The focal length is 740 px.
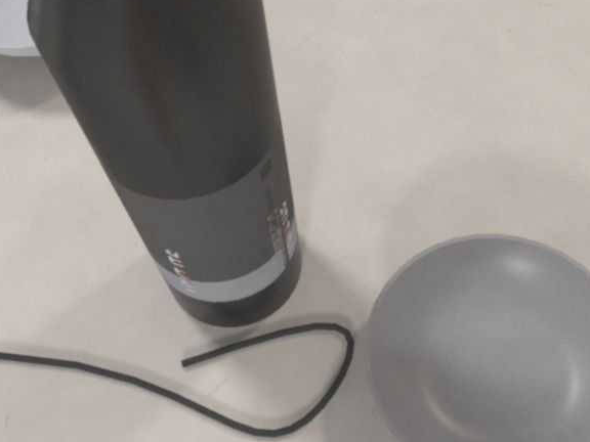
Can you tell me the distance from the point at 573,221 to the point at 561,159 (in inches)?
1.92

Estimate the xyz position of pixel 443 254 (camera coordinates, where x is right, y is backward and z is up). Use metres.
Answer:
(0.088, -0.441, -0.020)

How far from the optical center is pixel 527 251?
438 mm

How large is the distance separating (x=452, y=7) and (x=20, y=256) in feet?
1.207

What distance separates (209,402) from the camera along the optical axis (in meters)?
0.437

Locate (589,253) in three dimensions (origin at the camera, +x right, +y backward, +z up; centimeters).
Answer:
(18.6, -46.5, -2.0)

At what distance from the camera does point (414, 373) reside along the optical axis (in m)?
0.429

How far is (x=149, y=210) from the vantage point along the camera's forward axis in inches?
13.35

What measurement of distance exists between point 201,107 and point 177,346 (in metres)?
0.219

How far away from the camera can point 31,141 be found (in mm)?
542

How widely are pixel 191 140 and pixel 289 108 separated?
25.7cm

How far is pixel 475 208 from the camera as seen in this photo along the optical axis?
48.7 cm

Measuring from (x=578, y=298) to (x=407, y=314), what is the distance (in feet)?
0.327

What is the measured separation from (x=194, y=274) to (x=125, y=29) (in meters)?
0.174

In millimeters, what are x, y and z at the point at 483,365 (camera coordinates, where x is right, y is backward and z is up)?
(111, -431, -85)

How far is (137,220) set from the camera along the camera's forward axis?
36.2 cm

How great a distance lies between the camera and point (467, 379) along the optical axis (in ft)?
1.405

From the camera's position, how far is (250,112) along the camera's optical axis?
0.300 metres
